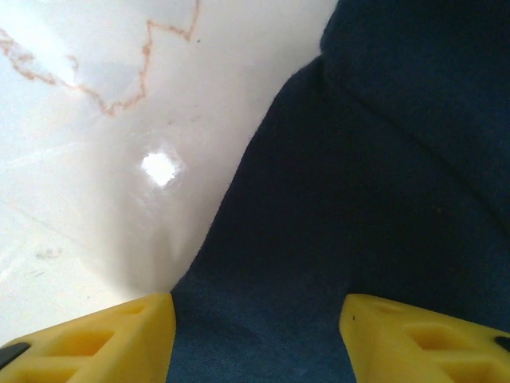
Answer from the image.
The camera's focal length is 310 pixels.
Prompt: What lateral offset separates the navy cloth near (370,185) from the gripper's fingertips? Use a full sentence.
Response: I need to move sideways to line up with the navy cloth, and the move is 2.8 cm right.

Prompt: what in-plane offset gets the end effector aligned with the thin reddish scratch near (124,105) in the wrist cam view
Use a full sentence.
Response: Along its own axes, the gripper should go toward the thin reddish scratch near (124,105) by 3.6 cm left and 5.6 cm up.

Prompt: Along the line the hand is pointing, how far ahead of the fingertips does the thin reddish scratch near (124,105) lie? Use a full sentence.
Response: The gripper's remaining advance to be level with the thin reddish scratch near (124,105) is 1.5 cm.

